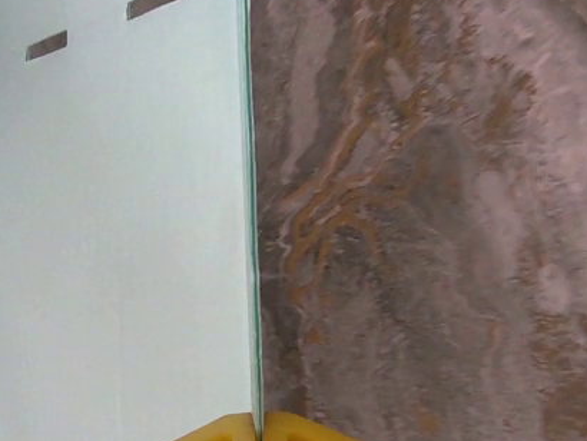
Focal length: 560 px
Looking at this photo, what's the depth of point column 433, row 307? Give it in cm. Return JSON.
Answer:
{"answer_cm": 19.9}
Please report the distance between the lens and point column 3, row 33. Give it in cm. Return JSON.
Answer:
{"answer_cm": 19.3}
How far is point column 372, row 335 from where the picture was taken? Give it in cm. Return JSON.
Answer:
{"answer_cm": 19.6}
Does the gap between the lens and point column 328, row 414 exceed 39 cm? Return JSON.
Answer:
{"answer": false}
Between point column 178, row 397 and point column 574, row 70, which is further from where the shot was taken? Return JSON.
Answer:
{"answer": "point column 574, row 70"}
